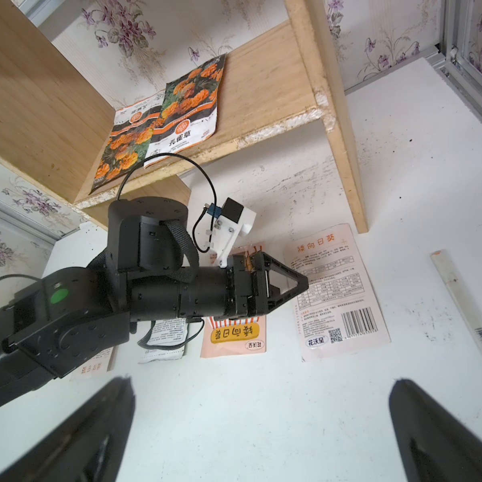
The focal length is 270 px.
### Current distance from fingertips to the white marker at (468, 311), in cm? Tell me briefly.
31.0 centimeters away.

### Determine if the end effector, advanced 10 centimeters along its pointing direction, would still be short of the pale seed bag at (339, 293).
Yes

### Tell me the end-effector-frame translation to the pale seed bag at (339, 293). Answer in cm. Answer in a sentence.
The gripper should go 11.4 centimeters right, 14.1 centimeters down and 24.3 centimeters forward.

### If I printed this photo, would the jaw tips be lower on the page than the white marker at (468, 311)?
Yes.

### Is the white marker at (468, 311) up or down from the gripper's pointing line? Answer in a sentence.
In the gripper frame, the vertical direction toward the white marker at (468, 311) is down.

